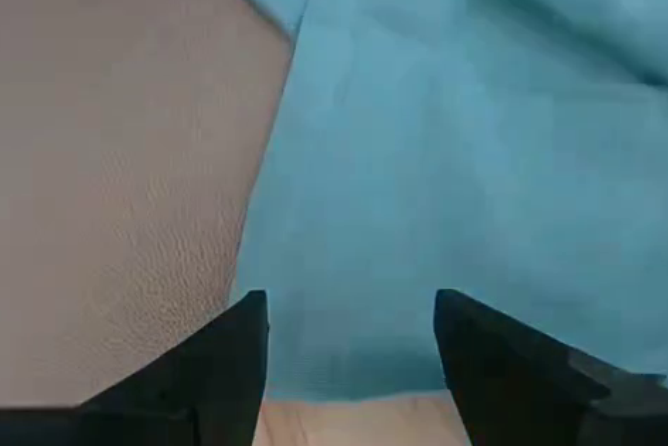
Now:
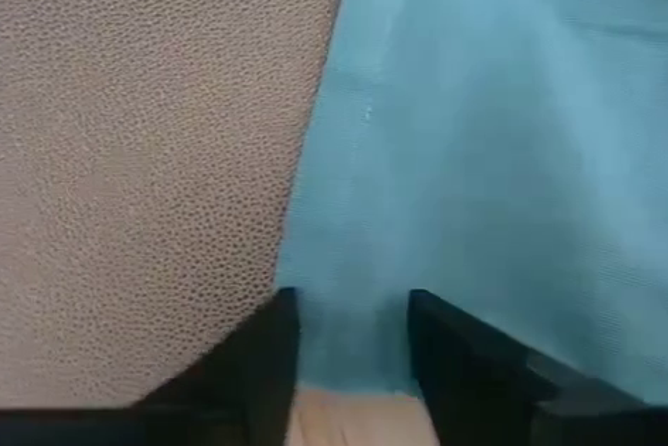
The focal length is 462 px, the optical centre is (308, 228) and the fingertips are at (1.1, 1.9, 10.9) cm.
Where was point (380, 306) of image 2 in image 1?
[329, 316]
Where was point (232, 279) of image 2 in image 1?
[194, 295]
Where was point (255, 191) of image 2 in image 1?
[213, 216]
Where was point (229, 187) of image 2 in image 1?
[193, 214]
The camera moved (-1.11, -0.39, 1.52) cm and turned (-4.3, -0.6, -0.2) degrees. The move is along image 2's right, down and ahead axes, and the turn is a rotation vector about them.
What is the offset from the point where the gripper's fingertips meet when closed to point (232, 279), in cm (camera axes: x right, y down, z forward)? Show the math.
Match in image 1: (194, 295)
Lens distortion: small
Without the rotation = (194, 295) rotated by (4.3, 0.6, 0.2) degrees = (200, 259)
Shift in x = 200 - 232 = -32 px
Pixels from centre = 200 - 308 = -108 px
Depth = (focal length × move right - pixels from centre × move ahead) / shift = (462 × (-1.11) - (-108) × 1.52) / (-32) = (-512.82 - (-164.16)) / (-32) = -348.66 / (-32) = 10.9 cm
Right of the camera = (x - centre x) × depth / focal length = (232 - 308) × 10.9 / 462 = -1.8 cm
Down from the camera = (y - centre y) × depth / focal length = (279 - 228) × 10.9 / 462 = 1.2 cm
Offset = (right, down, depth) - fingertips = (-1.8, 1.2, 10.9) - (1.1, 1.9, 10.9) = (-2.9, -0.7, 0.0) cm
Between the fingers? maybe
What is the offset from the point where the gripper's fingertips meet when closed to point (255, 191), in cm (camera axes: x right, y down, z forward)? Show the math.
Match in image 1: (213, 216)
Lens distortion: small
Without the rotation = (213, 216) rotated by (4.3, 0.6, 0.2) degrees = (218, 181)
Shift in x = 218 - 255 = -37 px
Pixels from centre = 218 - 308 = -90 px
Depth = (focal length × move right - pixels from centre × move ahead) / shift = (462 × (-1.11) - (-90) × 1.52) / (-37) = (-512.82 - (-136.8)) / (-37) = -376.02 / (-37) = 10.2 cm
Right of the camera = (x - centre x) × depth / focal length = (255 - 308) × 10.2 / 462 = -1.2 cm
Down from the camera = (y - centre y) × depth / focal length = (191 - 228) × 10.2 / 462 = -0.8 cm
Offset = (right, down, depth) - fingertips = (-1.2, -0.8, 10.2) - (1.1, 1.9, 10.9) = (-2.3, -2.7, -0.7) cm
Between the fingers? no
